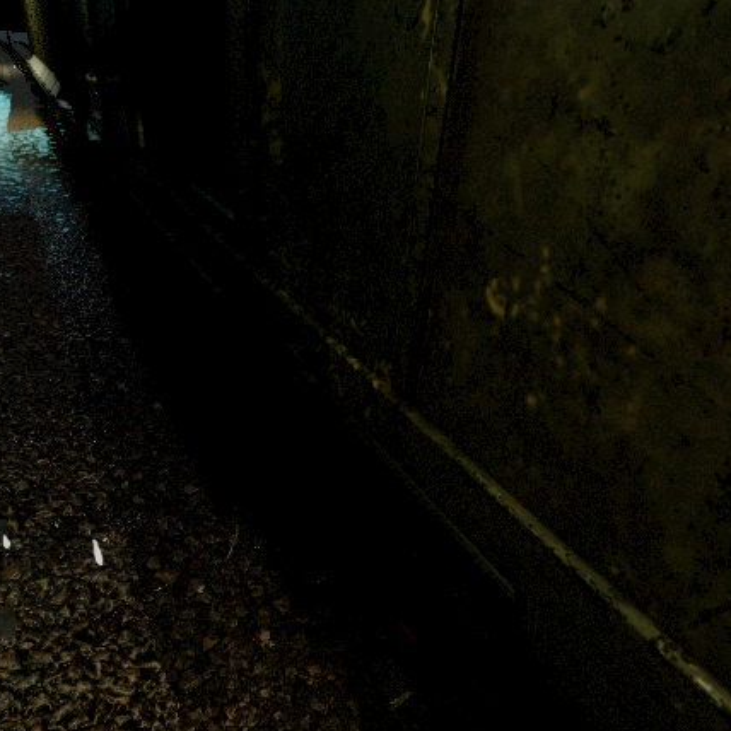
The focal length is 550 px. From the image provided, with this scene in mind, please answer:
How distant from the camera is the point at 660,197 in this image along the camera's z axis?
3.07ft

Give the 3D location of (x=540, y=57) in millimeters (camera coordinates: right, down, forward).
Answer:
(356, -620, 1103)

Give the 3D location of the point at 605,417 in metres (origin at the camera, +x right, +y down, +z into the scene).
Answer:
(0.50, 0.11, 1.11)

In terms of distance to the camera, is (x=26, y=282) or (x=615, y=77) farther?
(x=26, y=282)

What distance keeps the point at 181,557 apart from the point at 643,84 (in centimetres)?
327

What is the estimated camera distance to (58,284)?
268 inches

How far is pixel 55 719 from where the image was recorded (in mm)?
2440

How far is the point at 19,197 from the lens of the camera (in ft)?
32.8

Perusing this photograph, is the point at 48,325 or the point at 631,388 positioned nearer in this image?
the point at 631,388

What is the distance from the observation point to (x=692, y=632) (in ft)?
3.35

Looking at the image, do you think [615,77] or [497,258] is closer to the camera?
[615,77]

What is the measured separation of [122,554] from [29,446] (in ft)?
4.31

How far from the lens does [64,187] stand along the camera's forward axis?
10607 millimetres

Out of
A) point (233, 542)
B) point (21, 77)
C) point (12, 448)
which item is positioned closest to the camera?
point (233, 542)

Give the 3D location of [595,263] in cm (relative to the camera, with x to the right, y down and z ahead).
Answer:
(46, -20, 107)

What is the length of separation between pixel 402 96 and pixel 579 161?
643mm

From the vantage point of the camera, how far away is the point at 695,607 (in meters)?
1.01

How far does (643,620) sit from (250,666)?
220 centimetres

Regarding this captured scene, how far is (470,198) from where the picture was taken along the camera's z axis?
1349mm

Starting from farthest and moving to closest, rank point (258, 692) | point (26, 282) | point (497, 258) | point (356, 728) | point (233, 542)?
point (26, 282)
point (233, 542)
point (258, 692)
point (356, 728)
point (497, 258)

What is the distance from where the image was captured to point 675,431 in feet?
3.22

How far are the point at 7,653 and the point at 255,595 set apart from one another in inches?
46.0

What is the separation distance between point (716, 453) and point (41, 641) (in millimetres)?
3116
